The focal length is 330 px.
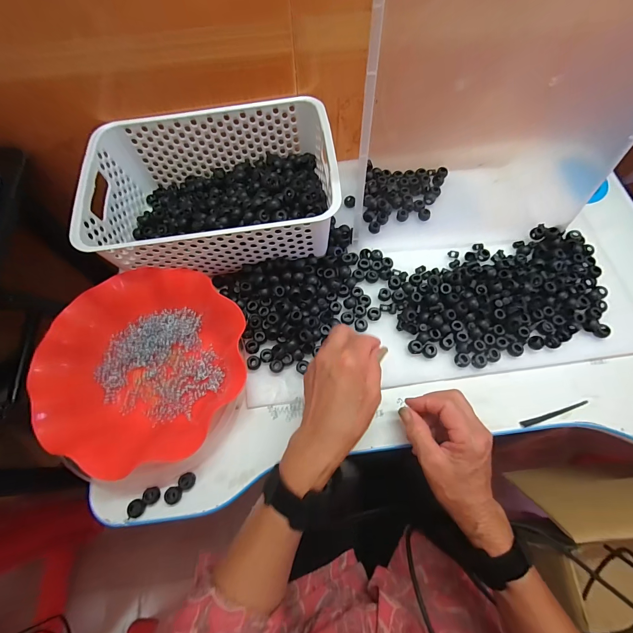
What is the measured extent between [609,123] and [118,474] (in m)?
0.664

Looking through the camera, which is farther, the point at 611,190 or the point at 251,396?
the point at 611,190

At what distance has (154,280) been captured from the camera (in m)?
0.406

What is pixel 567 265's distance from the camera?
17.38 inches

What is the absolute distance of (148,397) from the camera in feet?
1.328

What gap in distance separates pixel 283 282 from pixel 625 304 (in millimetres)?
452

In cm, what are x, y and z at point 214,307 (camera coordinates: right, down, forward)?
(-12.5, -1.1, 40.4)

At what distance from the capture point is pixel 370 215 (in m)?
0.481

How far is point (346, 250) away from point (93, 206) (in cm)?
32.8

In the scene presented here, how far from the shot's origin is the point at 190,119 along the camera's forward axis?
448 mm

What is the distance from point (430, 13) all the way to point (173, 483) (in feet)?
2.042

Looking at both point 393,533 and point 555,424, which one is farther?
point 393,533

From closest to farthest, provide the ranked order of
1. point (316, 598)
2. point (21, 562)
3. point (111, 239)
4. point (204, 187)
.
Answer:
point (316, 598), point (111, 239), point (204, 187), point (21, 562)

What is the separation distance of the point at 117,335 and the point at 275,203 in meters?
0.263

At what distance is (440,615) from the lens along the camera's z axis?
0.370m

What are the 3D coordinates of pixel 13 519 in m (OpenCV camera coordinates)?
(-0.884, 0.590, 0.961)

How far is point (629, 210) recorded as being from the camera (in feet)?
1.703

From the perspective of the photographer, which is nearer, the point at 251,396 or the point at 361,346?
the point at 361,346

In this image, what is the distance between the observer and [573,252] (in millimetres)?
455

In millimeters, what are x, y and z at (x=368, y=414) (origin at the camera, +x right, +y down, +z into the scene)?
(47, 88, 296)

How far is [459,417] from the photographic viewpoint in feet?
1.079

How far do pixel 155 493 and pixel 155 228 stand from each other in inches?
13.81

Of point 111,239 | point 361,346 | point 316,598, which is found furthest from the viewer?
point 111,239
